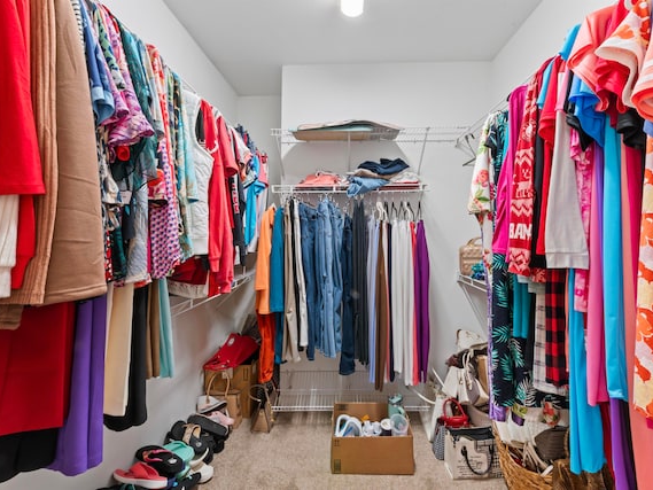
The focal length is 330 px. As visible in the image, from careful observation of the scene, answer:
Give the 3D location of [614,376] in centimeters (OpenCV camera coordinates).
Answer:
(64, 29, 70)

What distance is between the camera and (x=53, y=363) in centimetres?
68

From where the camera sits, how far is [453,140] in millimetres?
2325

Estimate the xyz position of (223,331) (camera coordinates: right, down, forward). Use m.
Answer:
(-0.78, 0.65, 2.58)

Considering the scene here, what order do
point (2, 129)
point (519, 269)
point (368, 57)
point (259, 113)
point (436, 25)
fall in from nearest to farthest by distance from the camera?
point (2, 129), point (519, 269), point (436, 25), point (368, 57), point (259, 113)

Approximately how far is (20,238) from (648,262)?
1140 mm

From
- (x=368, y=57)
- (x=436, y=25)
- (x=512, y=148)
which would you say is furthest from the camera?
(x=368, y=57)

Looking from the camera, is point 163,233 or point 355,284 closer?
point 163,233

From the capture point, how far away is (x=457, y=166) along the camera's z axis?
91.8 inches

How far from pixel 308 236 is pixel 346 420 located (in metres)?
1.06

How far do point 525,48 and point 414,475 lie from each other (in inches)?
95.0

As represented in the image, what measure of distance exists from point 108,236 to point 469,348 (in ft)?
6.15

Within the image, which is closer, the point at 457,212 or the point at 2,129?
the point at 2,129

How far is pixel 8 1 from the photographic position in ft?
1.87

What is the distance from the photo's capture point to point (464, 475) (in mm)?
1607

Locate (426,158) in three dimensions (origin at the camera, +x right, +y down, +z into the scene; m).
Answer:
(0.72, -0.62, 2.36)

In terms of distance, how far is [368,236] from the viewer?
2.02 m

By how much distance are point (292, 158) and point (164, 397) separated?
1681 millimetres

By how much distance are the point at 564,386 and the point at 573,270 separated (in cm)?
36

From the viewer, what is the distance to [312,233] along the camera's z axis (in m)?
2.04

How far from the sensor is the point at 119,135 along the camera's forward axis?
0.75 metres

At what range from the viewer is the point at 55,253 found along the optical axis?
599 mm

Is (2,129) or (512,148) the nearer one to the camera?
(2,129)
